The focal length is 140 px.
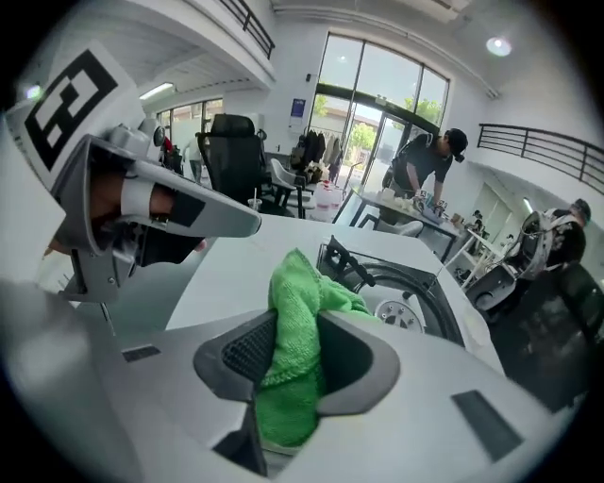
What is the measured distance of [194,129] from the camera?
10.145 feet

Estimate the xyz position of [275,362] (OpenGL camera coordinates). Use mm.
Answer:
(-18, -86, -79)

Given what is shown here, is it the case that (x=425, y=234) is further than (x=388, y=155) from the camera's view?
No

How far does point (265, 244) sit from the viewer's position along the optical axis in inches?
12.34

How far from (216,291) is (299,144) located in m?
3.731

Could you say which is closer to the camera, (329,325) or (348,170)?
(329,325)

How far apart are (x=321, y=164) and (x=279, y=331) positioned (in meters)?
3.789

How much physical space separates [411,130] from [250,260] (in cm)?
480.8

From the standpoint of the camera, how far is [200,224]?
8.0 cm

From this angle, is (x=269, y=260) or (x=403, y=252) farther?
(x=403, y=252)

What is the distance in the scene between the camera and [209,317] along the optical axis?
0.164m

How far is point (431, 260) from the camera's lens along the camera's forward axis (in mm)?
374

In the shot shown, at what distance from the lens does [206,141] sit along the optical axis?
74.8cm

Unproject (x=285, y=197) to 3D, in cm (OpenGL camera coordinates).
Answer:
(-14.5, 37.6, -125.3)

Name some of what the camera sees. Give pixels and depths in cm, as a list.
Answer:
- stove [396, 283]: 16.5 cm
- cloth [298, 340]: 7.7 cm

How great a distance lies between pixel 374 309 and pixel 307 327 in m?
0.096

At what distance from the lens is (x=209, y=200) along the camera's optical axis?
7.7 cm

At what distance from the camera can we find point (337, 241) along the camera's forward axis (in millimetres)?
183
